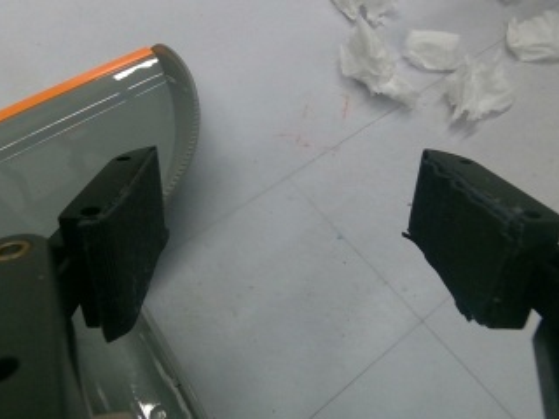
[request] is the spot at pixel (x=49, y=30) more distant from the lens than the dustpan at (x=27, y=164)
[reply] Yes
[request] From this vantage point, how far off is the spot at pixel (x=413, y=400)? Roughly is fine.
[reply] Approx. 143 mm
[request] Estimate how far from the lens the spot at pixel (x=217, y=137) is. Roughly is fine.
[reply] Approx. 210 mm
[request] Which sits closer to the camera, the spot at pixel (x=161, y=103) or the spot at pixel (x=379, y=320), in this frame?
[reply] The spot at pixel (x=379, y=320)
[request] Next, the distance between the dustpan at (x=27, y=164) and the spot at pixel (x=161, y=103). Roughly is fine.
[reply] Approx. 82 mm
